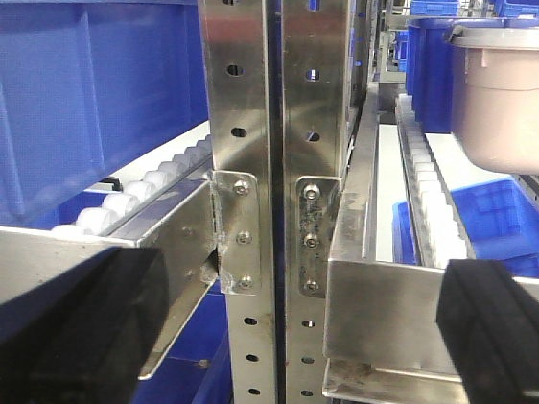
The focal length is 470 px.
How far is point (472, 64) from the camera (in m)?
0.51
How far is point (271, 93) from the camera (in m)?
0.36
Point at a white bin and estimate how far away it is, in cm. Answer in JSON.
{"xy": [533, 109], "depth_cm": 49.0}
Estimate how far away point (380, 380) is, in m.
0.32
